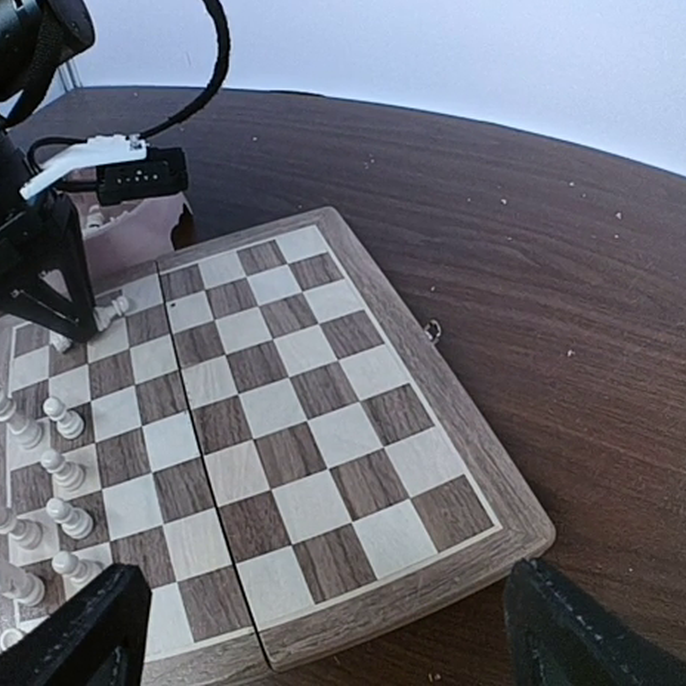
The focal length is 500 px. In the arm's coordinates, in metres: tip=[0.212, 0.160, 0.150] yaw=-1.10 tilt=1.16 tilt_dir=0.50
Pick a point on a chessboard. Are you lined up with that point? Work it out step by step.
Chessboard: pixel (306, 487)
Going straight down, the gripper lands at: (353, 657)
Gap right in the image ~ -0.020 m
Gap up in the image ~ 0.081 m
Image right, in the arm's axes = (cos(yaw), sin(yaw)) = (cos(-1.10), sin(-1.10)) = (0.454, -0.891)
Image up, in the arm's axes = (-sin(yaw), cos(yaw)) = (0.891, 0.454)
Move = gap right * image right + gap up * image up = -0.020 * (0.454, -0.891) + 0.081 * (0.891, 0.454) = (0.063, 0.055) m
Goal = tip + move = (0.212, 0.160) + (0.063, 0.055) = (0.275, 0.215) m
Length of the move = sqrt(0.063**2 + 0.055**2) = 0.084 m
Lined up (within 0.02 m)? 0.084 >= 0.02, so no
